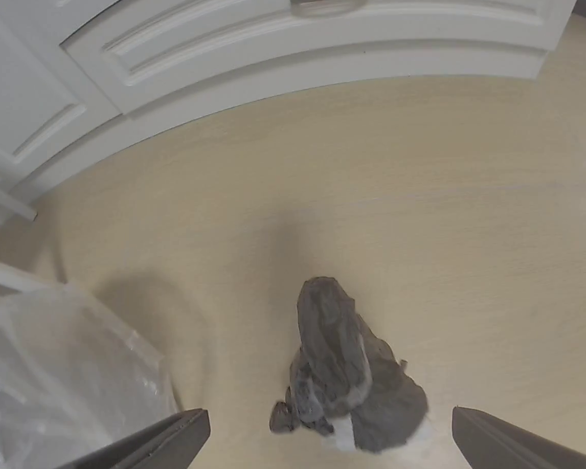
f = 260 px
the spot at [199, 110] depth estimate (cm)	49.4
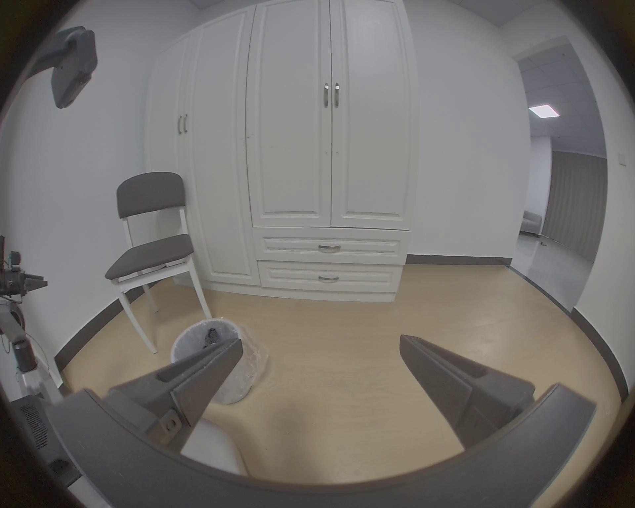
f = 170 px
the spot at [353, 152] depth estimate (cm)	67.1
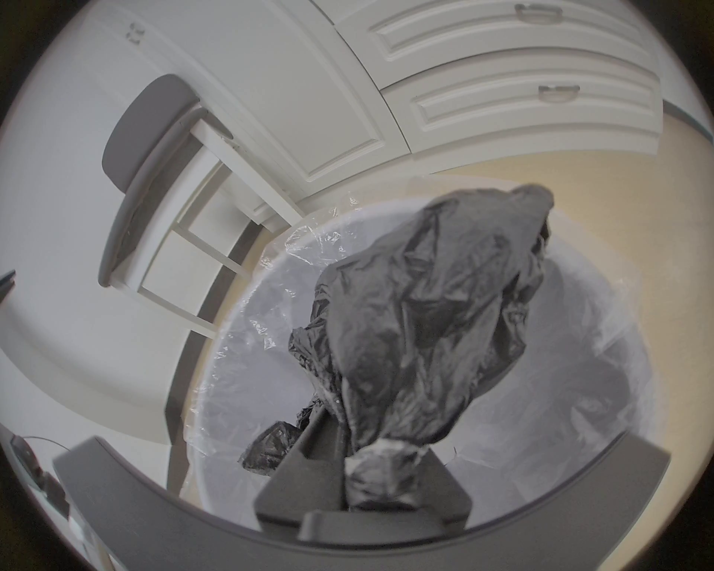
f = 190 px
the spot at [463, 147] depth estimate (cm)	38.9
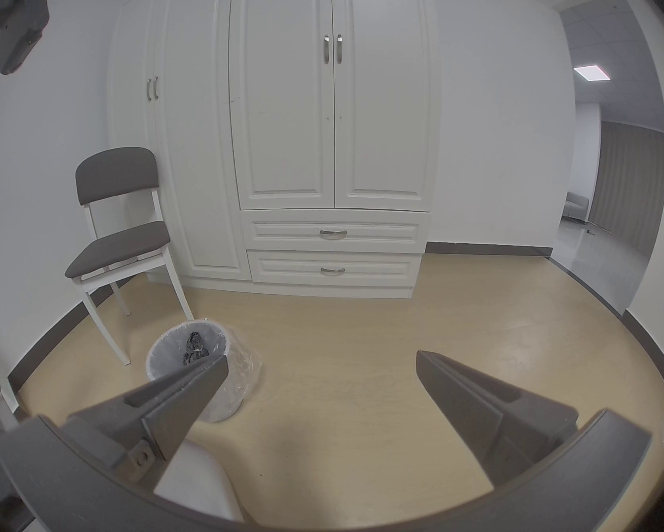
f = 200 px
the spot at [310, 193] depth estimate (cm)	76.8
